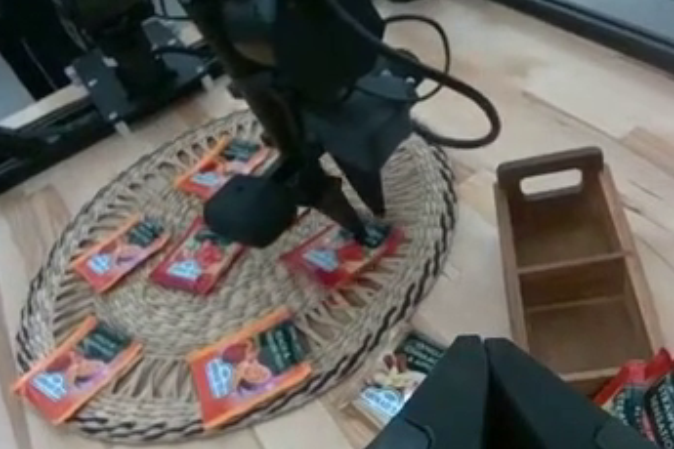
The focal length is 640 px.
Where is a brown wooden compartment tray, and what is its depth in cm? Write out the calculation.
Location: (579, 291)
Edge pixels: (506, 287), (638, 259)
Span in pixels = sqrt((638 - 506)**2 + (287 - 259)**2) = 135 px
Actual span ~ 7.7 cm
Distance from the camera = focal length * actual span / span in pixels = 640 * 7.7 / 135 = 36.5 cm
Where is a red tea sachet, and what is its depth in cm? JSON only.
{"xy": [96, 354], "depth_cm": 46.8}
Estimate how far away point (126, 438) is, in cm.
41.2
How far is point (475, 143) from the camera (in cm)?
51.3
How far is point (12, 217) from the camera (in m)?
0.63
